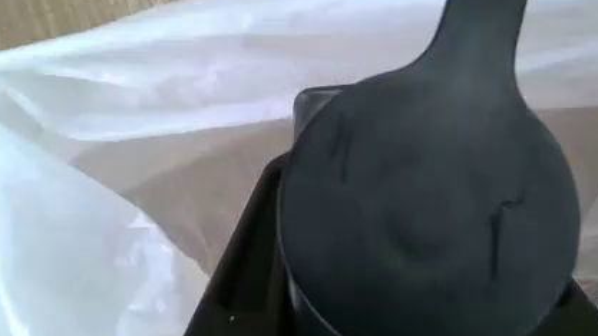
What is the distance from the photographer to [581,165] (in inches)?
9.22

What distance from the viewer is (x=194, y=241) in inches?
8.57

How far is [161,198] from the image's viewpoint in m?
0.219

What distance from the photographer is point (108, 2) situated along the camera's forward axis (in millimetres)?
237

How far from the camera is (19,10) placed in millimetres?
234

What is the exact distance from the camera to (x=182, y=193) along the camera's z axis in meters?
0.221
